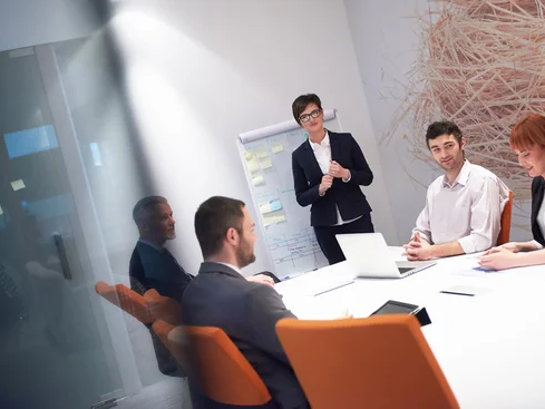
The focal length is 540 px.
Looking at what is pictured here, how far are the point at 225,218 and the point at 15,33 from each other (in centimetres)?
72

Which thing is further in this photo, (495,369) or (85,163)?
(495,369)

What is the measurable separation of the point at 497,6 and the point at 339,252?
74.9 inches

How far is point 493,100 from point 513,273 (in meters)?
2.00

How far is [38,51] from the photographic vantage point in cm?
69

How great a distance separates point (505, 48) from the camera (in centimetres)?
341

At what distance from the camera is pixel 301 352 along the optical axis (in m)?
1.07

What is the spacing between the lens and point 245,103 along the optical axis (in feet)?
15.1

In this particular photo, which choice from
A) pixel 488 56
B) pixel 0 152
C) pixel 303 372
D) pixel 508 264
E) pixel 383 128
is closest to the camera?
pixel 0 152

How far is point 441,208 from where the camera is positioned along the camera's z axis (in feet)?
9.51

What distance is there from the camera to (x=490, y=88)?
3.57 m

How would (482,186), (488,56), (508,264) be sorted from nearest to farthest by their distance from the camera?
(508,264) → (482,186) → (488,56)

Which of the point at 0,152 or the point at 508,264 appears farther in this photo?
the point at 508,264

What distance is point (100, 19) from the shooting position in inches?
28.5

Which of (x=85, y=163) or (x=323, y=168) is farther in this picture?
(x=323, y=168)

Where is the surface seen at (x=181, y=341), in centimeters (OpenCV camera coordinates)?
(-14, 20, 81)

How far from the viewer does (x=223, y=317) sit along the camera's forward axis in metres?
1.20

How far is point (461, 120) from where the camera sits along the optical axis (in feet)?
12.7

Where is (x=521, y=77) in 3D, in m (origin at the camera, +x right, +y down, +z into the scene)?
(1.55, -0.79, 3.36)

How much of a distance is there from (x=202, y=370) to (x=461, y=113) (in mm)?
3464

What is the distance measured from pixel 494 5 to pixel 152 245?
340 centimetres

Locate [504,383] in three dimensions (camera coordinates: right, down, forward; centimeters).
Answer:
(46, 35, 106)

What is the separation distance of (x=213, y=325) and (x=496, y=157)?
3.16 metres
